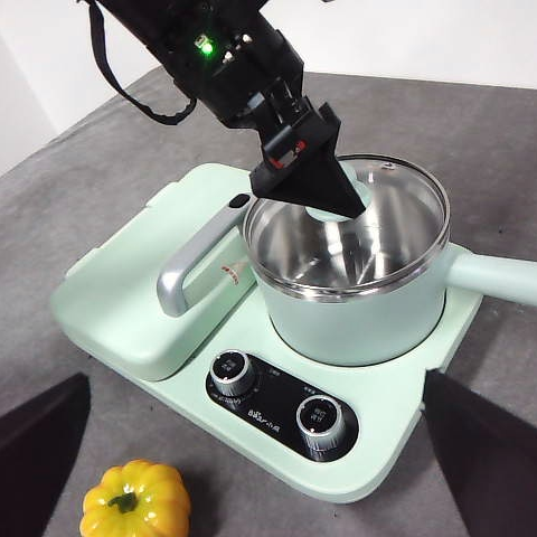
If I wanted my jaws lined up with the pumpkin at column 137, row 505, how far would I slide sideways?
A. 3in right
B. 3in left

B. 3in left

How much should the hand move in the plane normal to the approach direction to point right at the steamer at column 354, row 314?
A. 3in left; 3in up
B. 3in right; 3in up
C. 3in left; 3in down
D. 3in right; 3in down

D. 3in right; 3in down

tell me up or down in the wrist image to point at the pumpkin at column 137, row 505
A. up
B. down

B. down

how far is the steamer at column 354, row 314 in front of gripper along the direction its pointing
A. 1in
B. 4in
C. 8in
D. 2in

C. 8in

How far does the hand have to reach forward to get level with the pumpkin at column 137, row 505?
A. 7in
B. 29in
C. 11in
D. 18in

A. 7in

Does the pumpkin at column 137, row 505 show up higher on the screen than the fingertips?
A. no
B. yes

A. no

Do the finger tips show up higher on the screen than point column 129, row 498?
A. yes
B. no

A. yes

